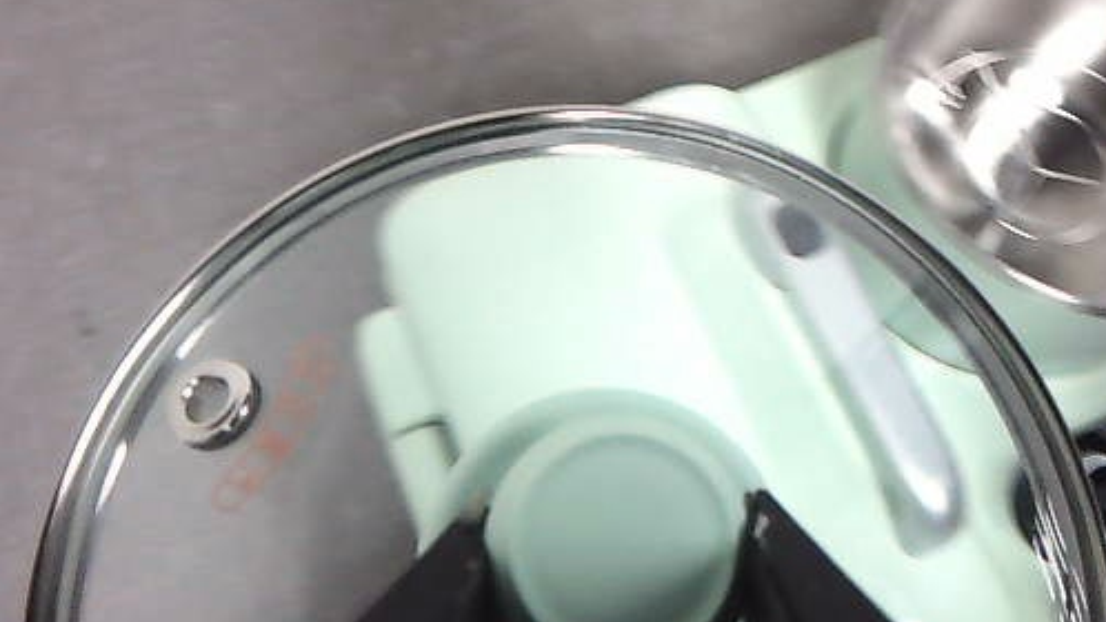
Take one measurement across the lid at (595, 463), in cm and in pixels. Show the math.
Actual size: about 15.4 cm
Edges: (74, 456), (1080, 471)
Size in pixels = sqrt((1080 - 74)^2 + (471 - 456)^2) = 1006 px
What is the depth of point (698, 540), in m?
0.106
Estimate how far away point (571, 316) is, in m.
0.383
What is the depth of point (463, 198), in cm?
39.7
